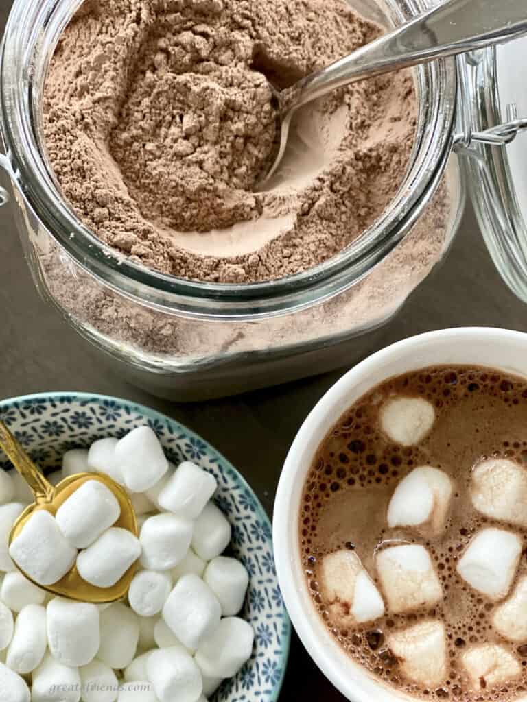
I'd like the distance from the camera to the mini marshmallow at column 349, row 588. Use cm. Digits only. 26.8
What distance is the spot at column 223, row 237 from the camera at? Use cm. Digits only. 25.6
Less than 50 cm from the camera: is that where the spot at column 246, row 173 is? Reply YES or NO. YES
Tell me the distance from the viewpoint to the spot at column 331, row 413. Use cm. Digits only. 26.1
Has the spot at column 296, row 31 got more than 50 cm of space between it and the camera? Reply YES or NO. NO
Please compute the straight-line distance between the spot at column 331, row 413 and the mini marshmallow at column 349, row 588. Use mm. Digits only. 38
